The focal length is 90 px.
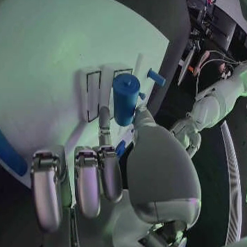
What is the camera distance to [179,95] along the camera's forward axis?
4.883 ft

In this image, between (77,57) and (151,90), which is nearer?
(77,57)

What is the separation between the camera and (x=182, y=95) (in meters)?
1.493

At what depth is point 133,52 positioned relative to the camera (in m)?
0.142

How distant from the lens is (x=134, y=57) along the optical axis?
0.499 feet

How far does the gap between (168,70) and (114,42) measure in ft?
1.240

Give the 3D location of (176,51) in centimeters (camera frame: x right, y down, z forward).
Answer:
(24.6, -27.6, 35.8)

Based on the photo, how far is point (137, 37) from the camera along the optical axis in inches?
5.16

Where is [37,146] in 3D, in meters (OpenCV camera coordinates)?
(-0.099, 0.018, 0.079)

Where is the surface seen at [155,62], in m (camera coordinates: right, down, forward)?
(0.087, -0.135, 0.229)

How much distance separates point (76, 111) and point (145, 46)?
0.158m

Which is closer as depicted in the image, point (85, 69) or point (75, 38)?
point (75, 38)

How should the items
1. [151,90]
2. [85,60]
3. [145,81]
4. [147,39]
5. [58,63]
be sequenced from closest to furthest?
[58,63]
[85,60]
[147,39]
[145,81]
[151,90]

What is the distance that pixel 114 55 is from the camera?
0.383 ft

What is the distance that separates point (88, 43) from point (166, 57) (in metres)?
0.307

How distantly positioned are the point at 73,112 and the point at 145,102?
10.80 inches

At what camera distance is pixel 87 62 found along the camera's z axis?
91 millimetres

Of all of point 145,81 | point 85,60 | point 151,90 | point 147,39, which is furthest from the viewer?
point 151,90

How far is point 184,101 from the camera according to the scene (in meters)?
1.453

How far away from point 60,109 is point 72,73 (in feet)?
0.113

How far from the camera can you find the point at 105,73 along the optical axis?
10.2 centimetres

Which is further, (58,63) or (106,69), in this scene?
(106,69)

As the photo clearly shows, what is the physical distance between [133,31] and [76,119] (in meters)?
0.130
